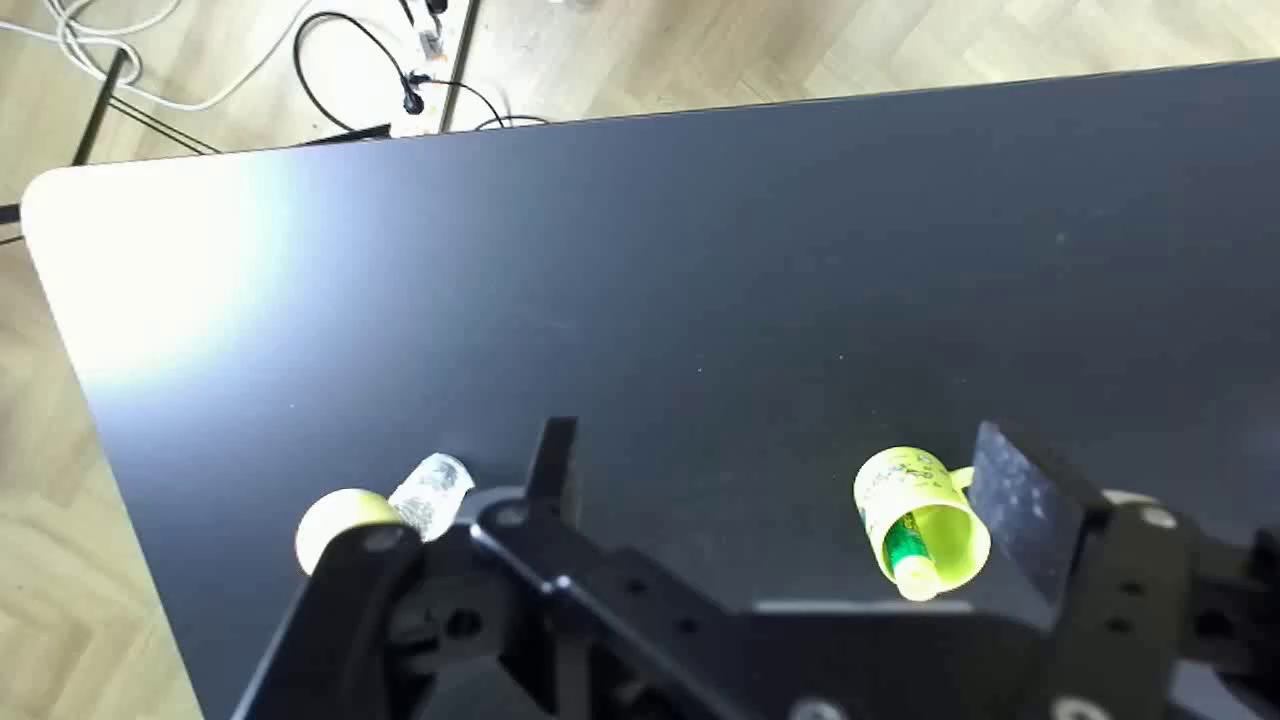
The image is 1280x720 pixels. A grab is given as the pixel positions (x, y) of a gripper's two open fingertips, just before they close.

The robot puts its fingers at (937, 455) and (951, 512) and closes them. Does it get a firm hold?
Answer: Yes

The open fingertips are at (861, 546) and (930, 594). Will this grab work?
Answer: Yes

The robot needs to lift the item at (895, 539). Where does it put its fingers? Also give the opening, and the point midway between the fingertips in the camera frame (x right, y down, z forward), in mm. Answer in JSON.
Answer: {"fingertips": [[864, 557], [932, 532]], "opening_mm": 56, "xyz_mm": [202, 145, 585]}

